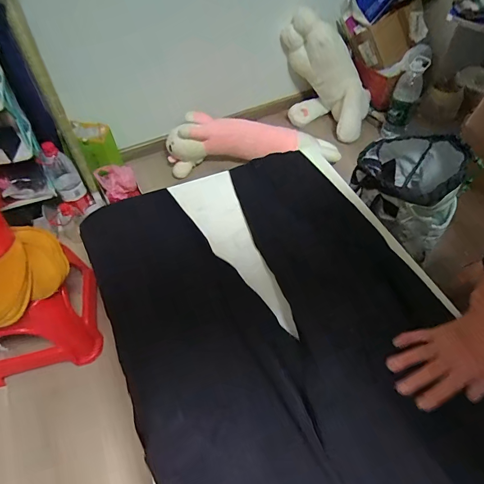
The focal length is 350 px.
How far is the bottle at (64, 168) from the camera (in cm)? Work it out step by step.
Opposite edges: (44, 142), (78, 200)
True size: about 21.9 cm
Size in the image = sqrt((78 - 44)^2 + (200 - 142)^2) = 67 px
Depth = focal length * true size / size in the image = 350 * 21.9 / 67 = 114.4 cm
